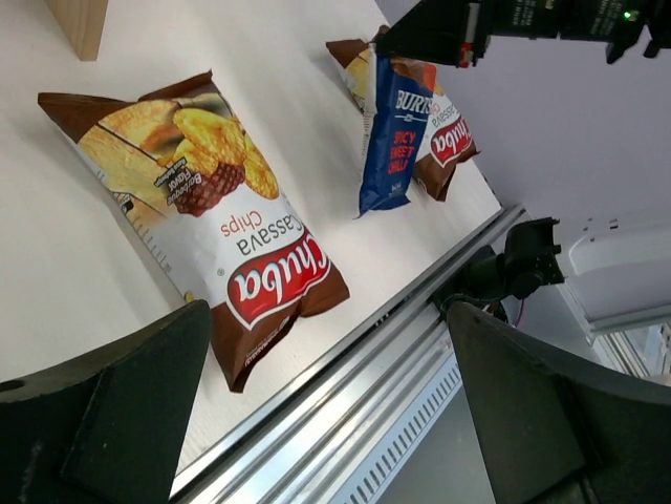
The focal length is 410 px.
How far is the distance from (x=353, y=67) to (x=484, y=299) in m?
0.390

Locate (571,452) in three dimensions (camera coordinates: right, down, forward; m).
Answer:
(0.043, 0.036, 0.074)

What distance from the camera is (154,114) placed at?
32.9cm

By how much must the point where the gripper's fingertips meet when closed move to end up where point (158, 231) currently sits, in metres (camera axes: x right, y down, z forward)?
(-0.145, -0.039, 0.187)

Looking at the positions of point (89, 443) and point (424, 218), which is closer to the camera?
point (89, 443)

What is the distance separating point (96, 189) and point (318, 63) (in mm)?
393

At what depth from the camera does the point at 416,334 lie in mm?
533

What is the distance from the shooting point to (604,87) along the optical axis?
0.685 m

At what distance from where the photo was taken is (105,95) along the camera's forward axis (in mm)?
399

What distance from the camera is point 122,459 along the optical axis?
0.281 ft

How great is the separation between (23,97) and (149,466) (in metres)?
0.393

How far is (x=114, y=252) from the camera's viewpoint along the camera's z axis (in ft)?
1.155

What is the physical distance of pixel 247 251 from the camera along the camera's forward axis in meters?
0.342

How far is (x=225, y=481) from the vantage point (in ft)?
1.112

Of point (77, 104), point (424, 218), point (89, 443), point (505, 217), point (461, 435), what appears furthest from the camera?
point (505, 217)

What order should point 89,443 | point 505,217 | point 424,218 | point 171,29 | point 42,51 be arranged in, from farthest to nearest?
1. point 505,217
2. point 424,218
3. point 171,29
4. point 42,51
5. point 89,443

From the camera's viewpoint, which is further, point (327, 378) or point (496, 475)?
point (327, 378)

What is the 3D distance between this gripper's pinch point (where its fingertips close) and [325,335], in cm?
30.9

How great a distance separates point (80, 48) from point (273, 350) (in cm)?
34.5

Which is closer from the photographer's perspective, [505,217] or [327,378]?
[327,378]

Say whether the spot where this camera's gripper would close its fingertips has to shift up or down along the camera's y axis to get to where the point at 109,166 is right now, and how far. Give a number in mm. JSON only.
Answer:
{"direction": "up", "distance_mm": 91}

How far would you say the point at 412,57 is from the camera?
1.232 feet

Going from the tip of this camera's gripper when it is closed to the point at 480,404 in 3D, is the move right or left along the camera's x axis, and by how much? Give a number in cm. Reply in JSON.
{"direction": "right", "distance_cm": 4.4}

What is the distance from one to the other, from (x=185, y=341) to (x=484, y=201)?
737 millimetres

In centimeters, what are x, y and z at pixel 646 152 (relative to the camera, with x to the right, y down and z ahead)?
(52.4, -17.4, 68.4)

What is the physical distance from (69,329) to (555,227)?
21.61 inches

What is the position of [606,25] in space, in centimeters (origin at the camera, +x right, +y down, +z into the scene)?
(20.2, -17.2, 30.3)
